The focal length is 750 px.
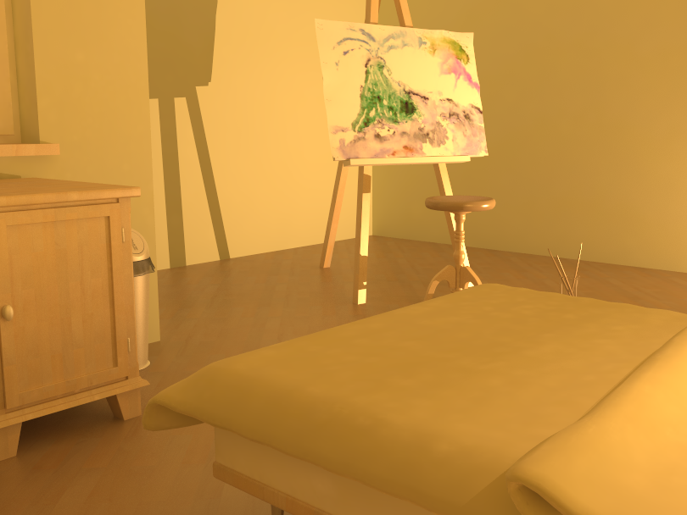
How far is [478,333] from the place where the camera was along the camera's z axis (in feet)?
5.69

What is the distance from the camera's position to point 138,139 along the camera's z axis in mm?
3061

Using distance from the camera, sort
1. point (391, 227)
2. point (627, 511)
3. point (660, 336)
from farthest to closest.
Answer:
point (391, 227) → point (660, 336) → point (627, 511)

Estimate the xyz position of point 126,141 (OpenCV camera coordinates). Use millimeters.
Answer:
(-859, -464, 3022)

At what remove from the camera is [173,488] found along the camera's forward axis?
6.30ft

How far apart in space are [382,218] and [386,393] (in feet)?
16.2

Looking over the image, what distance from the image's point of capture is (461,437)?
1.15 m

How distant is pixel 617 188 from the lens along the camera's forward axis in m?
4.83

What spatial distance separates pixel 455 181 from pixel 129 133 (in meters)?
3.17

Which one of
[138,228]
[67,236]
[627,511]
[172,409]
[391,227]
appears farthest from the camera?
[391,227]

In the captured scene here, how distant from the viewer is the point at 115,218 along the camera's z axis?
2256 mm

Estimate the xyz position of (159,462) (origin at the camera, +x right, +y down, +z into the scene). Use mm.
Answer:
(-496, 554, 2067)

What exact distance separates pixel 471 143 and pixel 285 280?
1.35 metres

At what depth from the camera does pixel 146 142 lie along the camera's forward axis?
309cm

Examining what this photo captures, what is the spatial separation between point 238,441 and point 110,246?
964 millimetres

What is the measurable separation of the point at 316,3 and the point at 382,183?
1512mm

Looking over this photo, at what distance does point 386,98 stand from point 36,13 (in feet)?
5.94

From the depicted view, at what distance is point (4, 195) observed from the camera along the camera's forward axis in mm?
2021

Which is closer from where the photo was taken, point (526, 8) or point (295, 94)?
point (526, 8)

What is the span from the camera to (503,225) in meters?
5.46

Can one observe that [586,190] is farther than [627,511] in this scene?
Yes

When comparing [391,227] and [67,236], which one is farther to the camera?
[391,227]

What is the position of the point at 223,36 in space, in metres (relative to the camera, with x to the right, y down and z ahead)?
(-0.79, -1.47, 5.01)
